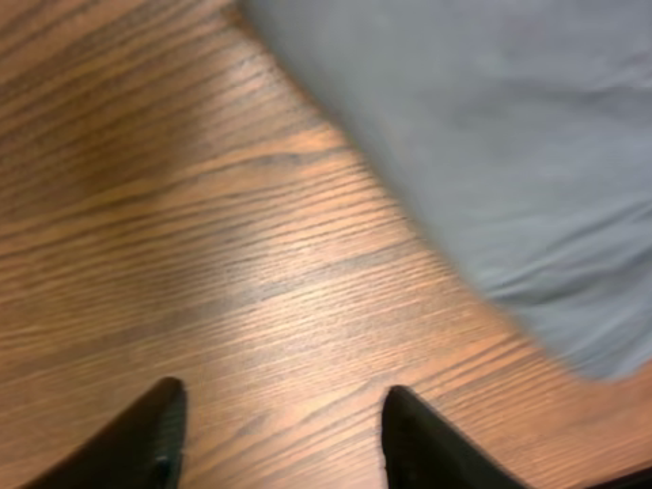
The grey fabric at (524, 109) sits 19.5 centimetres from the gripper's fingertips.
